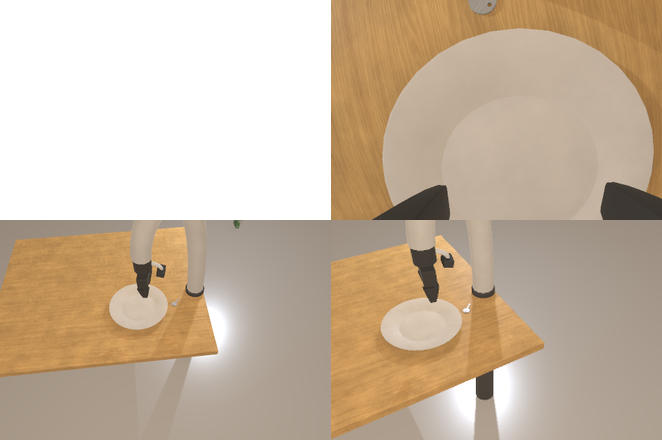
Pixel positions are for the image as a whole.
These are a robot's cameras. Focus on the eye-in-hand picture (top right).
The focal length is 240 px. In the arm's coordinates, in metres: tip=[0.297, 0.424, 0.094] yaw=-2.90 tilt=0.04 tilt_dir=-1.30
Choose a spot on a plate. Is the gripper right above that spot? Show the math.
Plate: pixel (518, 148)
Spot straight below the gripper: (517, 133)
Gap right in the picture ≈ 0.001 m
Gap up in the picture ≈ -0.015 m
Picture right, in the arm's axes = (cos(yaw), sin(yaw)) = (cos(-2.90), sin(-2.90)) = (-0.971, -0.239)
Picture up, in the arm's axes = (-sin(yaw), cos(yaw)) = (0.239, -0.971)
Move = gap right · picture right + gap up · picture up = 0.001 · (-0.971, -0.239) + (-0.015) · (0.239, -0.971) = (-0.005, 0.014) m
Goal = tip + move = (0.297, 0.424) + (-0.005, 0.014) = (0.292, 0.438) m
Length of the move = √((-0.005)² + 0.014²) = 0.015 m
Lined up (within 0.02 m)? 0.015 < 0.02, so yes
